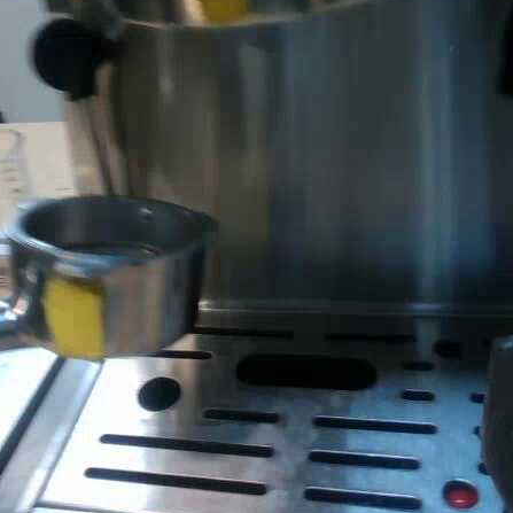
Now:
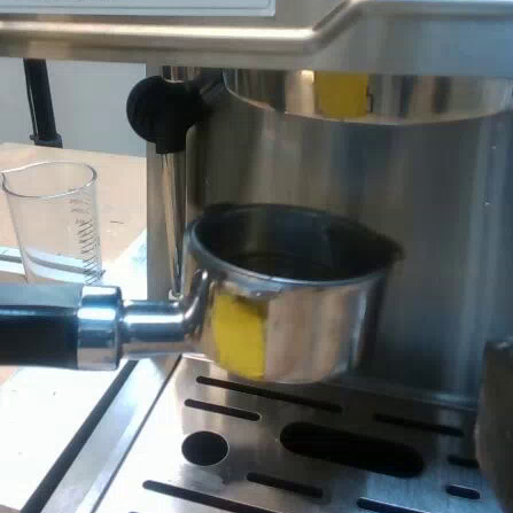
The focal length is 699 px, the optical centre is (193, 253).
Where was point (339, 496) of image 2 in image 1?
[296, 417]
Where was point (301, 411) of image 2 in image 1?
[253, 343]
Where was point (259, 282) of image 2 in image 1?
moved
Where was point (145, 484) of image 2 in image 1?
[101, 439]
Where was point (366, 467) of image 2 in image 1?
[320, 386]
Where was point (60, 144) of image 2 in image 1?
[1, 120]
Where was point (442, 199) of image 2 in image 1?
[359, 105]
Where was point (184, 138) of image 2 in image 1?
[92, 80]
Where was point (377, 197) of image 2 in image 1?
[294, 114]
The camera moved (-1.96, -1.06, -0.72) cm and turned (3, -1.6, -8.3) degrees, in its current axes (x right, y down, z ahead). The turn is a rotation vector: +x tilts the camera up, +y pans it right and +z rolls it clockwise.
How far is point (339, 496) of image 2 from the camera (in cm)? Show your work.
In image 1: (296, 417)
Lens distortion: small
Corrected for the turn = (296, 417) rotated by (-3, 1.6, 8.3) degrees = (290, 472)
Disparity in x = 290 - 339 = -49 px
Pixels from centre = 290 - 193 = 97 px
Depth = (focal length * move right - pixels from centre * move ahead) / disparity = (699 * (-1.96) - 97 * (-0.72)) / (-49) = (-1370.04 - (-69.84)) / (-49) = -1300.2 / (-49) = 26.5 cm
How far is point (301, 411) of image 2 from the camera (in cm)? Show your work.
In image 1: (253, 343)
Lens distortion: small
Corrected for the turn = (253, 343) rotated by (-3, 1.6, 8.3) degrees = (257, 390)
Disparity in x = 257 - 301 = -44 px
Pixels from centre = 257 - 193 = 64 px
Depth = (focal length * move right - pixels from centre * move ahead) / disparity = (699 * (-1.96) - 64 * (-0.72)) / (-44) = (-1370.04 - (-46.08)) / (-44) = -1323.96 / (-44) = 30.1 cm
